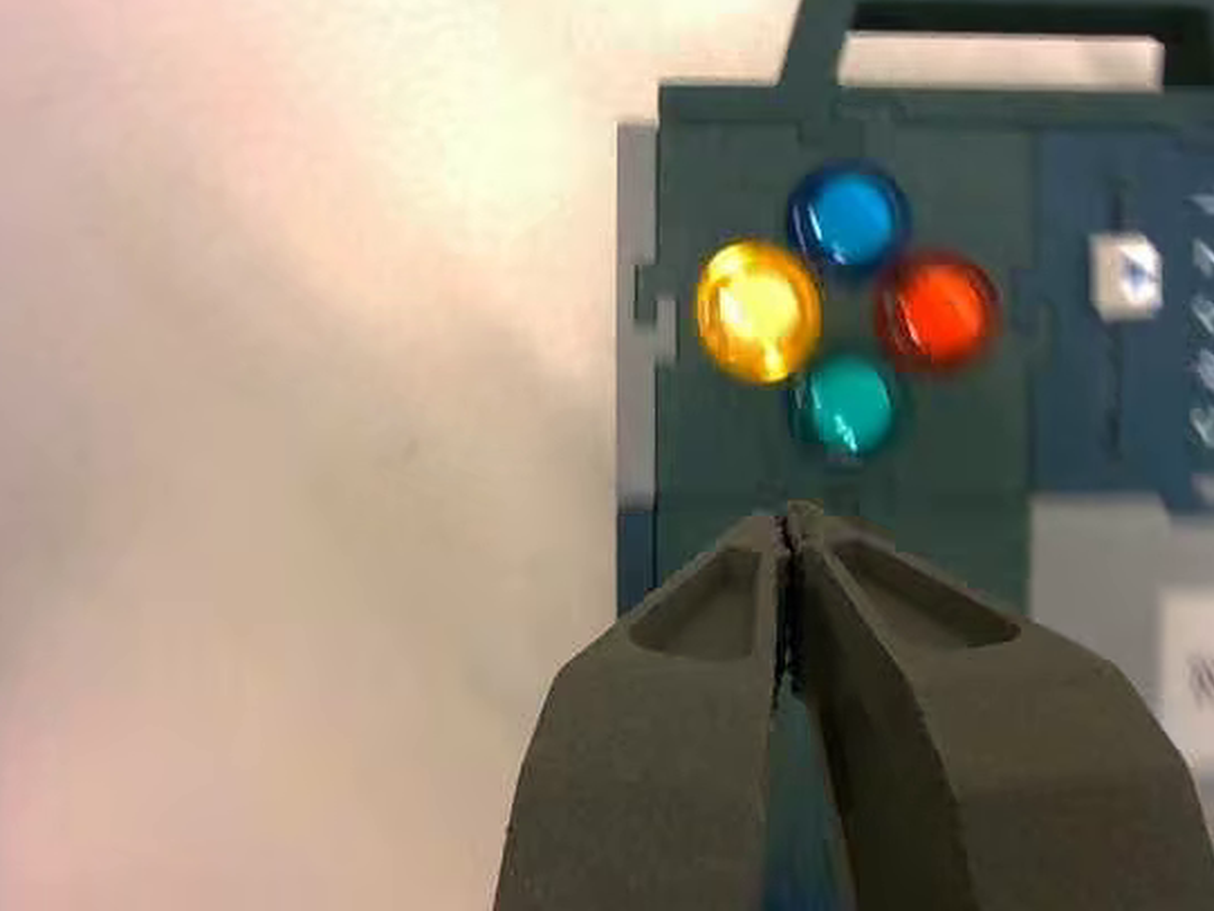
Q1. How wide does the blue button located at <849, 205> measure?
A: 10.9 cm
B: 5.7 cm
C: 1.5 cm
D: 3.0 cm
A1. D

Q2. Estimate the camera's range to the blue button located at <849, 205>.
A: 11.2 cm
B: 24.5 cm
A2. B

